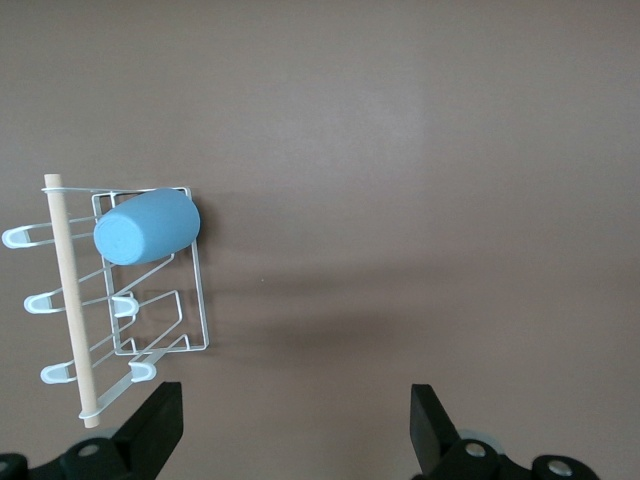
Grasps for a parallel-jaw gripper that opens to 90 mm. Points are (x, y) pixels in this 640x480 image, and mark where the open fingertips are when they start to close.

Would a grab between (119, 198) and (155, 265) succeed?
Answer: Yes

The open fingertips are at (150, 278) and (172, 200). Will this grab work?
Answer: No

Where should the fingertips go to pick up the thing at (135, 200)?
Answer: [[132, 189], [154, 270]]

